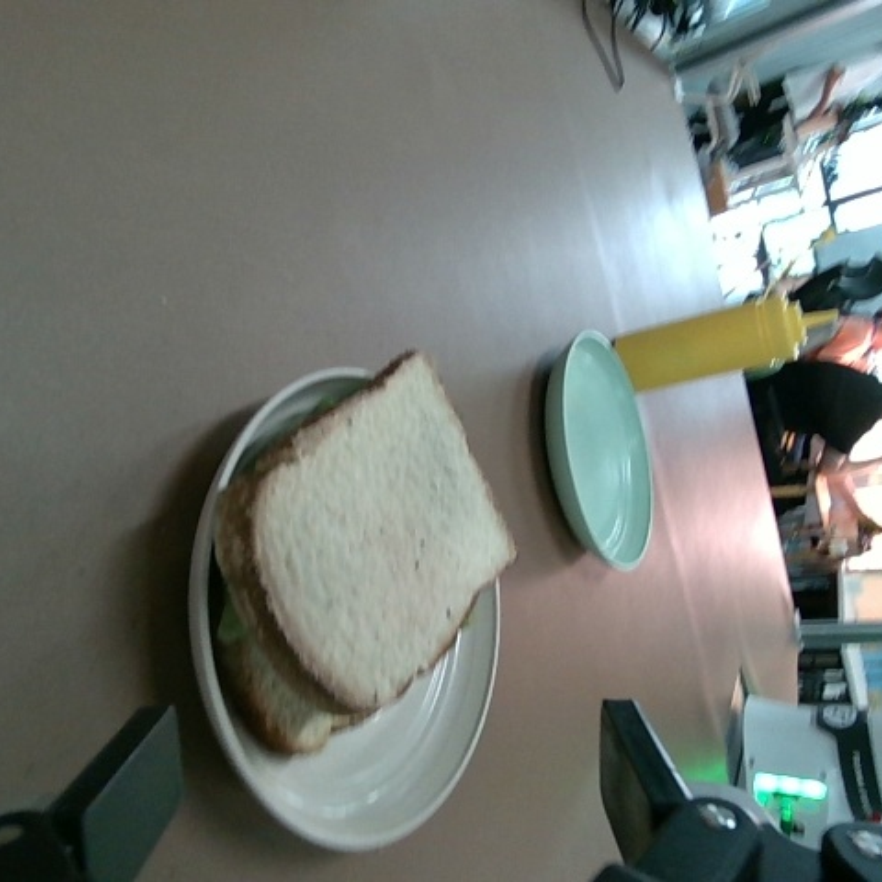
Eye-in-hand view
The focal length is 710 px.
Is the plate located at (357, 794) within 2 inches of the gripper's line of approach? nope
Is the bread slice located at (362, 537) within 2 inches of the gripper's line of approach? yep
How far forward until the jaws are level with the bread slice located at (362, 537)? 11 centimetres
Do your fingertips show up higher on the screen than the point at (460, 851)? yep
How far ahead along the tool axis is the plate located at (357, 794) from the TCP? 12 centimetres
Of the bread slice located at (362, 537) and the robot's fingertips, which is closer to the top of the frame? the bread slice located at (362, 537)
